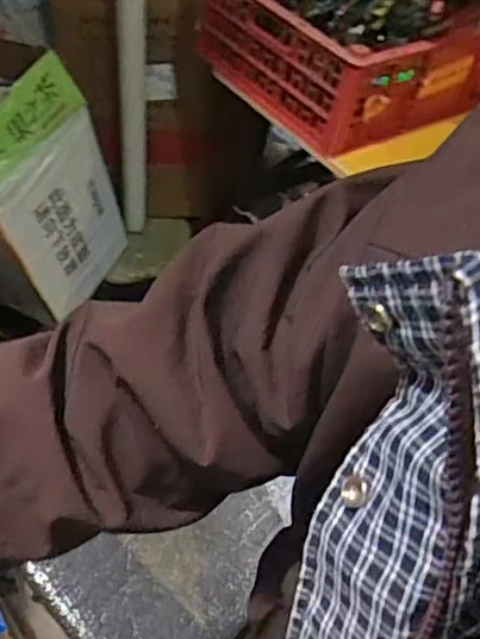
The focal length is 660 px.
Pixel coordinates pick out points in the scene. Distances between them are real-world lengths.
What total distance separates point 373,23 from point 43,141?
540 millimetres

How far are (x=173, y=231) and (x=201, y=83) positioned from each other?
1.260 ft

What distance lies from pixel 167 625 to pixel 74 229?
2.460 feet

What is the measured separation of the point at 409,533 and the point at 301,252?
16.3cm

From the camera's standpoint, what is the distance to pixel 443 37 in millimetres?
950

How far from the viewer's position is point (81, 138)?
118.7cm

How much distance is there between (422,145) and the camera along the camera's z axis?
3.477 ft

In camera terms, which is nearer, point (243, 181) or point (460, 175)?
point (460, 175)

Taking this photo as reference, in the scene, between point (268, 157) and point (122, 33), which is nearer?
point (122, 33)

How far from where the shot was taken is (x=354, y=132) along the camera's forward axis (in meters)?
0.982

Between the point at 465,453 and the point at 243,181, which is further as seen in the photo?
the point at 243,181

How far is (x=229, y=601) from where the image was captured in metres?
1.203

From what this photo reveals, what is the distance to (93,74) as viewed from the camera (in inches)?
50.14

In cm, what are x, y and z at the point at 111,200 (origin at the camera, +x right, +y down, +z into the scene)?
(-26.7, -24.4, 137.1)

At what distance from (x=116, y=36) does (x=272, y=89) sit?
1.098 feet

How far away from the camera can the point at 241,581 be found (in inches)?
48.20

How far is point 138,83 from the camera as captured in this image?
4.218 feet

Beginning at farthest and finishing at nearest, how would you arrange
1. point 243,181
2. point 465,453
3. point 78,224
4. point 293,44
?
point 243,181 > point 78,224 > point 293,44 > point 465,453

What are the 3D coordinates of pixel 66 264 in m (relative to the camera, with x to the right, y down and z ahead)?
(-0.341, -0.107, 1.284)

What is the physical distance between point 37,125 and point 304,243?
890 millimetres

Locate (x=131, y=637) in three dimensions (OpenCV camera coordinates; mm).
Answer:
(-185, 543, 1083)

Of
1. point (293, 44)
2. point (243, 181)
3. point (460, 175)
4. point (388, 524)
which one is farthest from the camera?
point (243, 181)

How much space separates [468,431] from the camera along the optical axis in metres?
0.172
